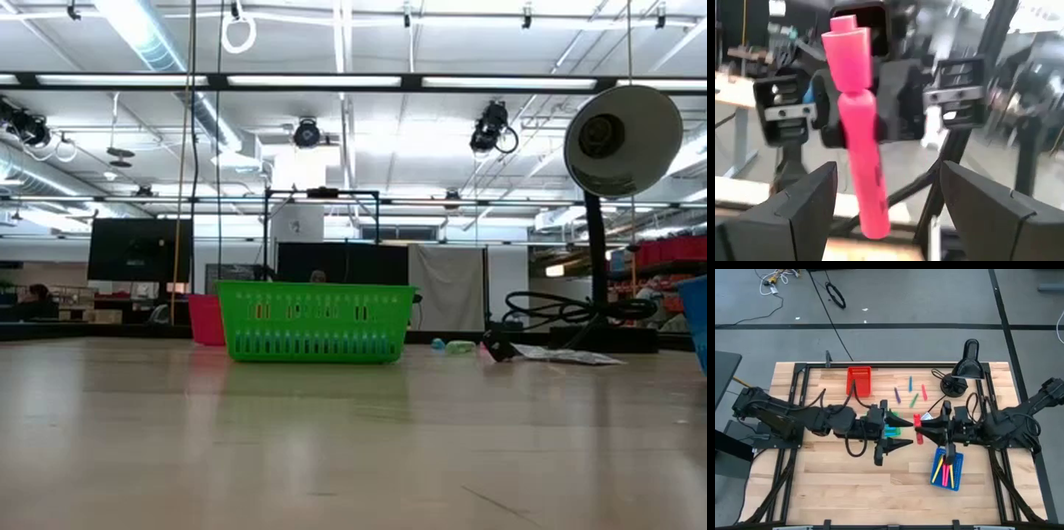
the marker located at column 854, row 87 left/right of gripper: Left
